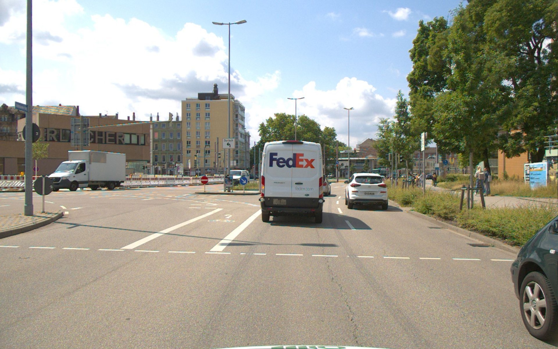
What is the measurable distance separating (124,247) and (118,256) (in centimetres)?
91

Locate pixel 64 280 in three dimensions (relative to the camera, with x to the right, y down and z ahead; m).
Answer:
(-3.07, 1.46, 6.57)

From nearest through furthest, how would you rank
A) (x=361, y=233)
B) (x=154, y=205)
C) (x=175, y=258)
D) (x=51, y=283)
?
(x=51, y=283) < (x=175, y=258) < (x=361, y=233) < (x=154, y=205)

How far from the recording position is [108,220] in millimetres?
14733

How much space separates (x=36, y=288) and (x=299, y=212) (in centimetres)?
993

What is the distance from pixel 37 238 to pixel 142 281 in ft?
17.2

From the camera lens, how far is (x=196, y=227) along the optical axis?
13.6 m

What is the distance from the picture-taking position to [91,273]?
23.4ft

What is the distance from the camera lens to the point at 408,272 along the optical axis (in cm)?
768

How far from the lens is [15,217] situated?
13.7 meters

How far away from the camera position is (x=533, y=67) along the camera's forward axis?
36.0 m

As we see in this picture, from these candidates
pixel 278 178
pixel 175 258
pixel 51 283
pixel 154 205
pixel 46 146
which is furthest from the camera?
pixel 46 146

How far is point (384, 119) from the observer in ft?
151

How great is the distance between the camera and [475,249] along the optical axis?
10.1 metres

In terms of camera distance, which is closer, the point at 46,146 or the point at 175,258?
the point at 175,258

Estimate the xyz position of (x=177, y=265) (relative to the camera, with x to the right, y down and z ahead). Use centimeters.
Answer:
(-181, 151, 795)

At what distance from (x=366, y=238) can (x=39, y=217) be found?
31.6ft

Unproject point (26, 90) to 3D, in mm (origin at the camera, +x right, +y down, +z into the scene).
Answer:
(-7782, -2326, 14182)

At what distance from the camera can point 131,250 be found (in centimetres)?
935

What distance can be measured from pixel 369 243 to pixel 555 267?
21.3ft

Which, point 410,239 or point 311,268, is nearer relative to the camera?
point 311,268

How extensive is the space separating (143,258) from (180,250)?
0.93 m

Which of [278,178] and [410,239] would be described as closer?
[410,239]
